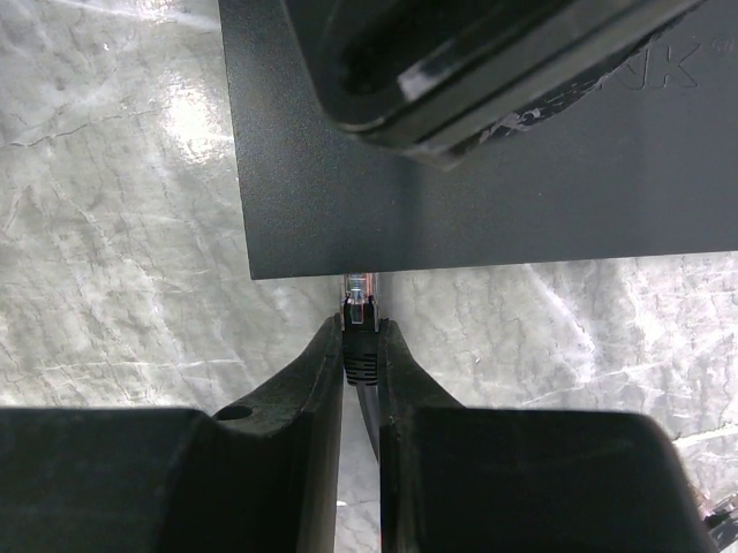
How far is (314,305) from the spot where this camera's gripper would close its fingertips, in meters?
0.02

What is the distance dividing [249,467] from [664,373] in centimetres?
16.8

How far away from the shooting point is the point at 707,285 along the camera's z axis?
15.8 centimetres

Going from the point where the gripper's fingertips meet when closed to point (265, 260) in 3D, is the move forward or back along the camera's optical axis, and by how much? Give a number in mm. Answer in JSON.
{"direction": "back", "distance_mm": 30}

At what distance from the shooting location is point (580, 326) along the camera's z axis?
6.24 inches

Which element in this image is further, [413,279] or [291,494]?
[413,279]

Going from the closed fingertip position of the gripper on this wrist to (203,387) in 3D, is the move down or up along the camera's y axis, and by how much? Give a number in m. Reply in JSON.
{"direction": "down", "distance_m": 0.020}

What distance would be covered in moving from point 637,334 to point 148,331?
0.553 feet

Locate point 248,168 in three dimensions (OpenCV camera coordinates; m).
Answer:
(-0.032, -0.026, 0.113)

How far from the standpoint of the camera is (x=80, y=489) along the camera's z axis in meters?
0.03

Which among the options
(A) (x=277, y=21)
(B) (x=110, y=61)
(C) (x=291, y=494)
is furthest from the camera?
(B) (x=110, y=61)

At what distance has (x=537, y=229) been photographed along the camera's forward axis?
122 millimetres

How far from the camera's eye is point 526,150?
117mm

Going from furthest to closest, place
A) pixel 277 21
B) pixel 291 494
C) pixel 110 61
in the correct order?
pixel 110 61 → pixel 277 21 → pixel 291 494

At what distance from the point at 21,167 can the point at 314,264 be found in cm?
9.3

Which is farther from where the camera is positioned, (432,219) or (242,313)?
(242,313)

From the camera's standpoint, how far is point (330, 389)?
0.320ft

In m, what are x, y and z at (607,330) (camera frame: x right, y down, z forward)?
(0.081, 0.020, 0.160)

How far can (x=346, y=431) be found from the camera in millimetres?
163

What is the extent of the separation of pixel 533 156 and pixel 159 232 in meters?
0.11

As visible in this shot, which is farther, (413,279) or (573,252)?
(413,279)

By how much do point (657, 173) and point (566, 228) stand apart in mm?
28

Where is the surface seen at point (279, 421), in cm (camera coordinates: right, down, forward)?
(-1.5, 2.2, 6.9)

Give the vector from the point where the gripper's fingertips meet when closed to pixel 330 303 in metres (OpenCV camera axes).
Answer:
(-0.010, -0.009, 0.001)

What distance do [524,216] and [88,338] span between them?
5.57 inches

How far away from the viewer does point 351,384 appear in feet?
0.49

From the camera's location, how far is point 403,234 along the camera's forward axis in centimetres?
12.0
